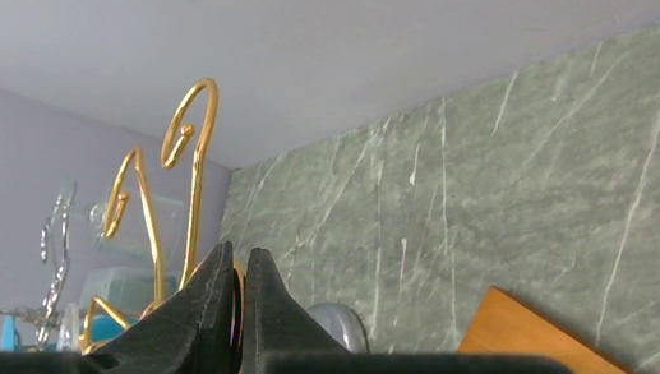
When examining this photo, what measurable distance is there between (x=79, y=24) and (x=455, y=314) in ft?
1.693

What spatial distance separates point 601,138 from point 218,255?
1.352ft

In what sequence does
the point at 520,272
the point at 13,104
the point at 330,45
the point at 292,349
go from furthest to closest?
the point at 13,104, the point at 330,45, the point at 520,272, the point at 292,349

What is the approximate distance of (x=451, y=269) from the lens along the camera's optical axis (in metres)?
0.546

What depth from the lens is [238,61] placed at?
2.110 ft

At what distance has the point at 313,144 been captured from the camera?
83.2 cm

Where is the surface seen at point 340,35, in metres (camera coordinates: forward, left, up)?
(0.553, -0.008, 0.150)

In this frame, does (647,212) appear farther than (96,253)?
No

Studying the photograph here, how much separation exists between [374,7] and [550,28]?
0.149 metres

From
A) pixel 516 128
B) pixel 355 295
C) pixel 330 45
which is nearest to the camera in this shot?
pixel 516 128

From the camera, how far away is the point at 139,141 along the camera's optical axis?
978 millimetres

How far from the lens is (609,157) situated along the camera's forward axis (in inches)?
17.81

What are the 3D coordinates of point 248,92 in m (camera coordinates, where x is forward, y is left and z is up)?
(0.715, 0.108, 0.123)

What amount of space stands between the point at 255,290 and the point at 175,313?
18 mm

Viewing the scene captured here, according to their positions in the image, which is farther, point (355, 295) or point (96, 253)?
point (96, 253)

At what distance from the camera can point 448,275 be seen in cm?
54.7

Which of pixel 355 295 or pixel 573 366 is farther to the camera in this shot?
pixel 355 295

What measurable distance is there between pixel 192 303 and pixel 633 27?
0.479 m

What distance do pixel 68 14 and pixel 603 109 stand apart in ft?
1.787

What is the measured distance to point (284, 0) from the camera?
513 millimetres

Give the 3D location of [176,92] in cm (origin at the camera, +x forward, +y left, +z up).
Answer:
(76.2, 21.7, 13.3)

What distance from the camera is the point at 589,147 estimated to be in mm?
469

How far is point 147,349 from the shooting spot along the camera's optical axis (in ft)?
0.251
